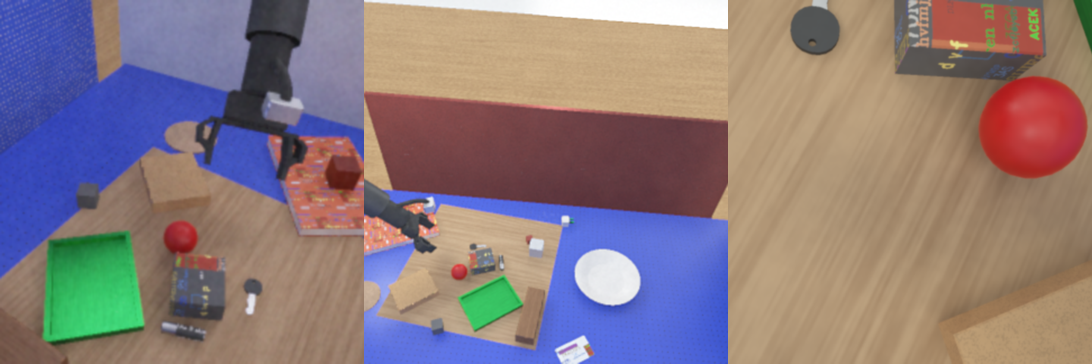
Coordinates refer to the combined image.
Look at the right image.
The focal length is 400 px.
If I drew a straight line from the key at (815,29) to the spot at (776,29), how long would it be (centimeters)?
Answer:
2.0
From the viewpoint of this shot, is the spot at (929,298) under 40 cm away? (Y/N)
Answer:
Y.
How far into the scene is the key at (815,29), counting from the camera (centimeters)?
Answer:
19.6
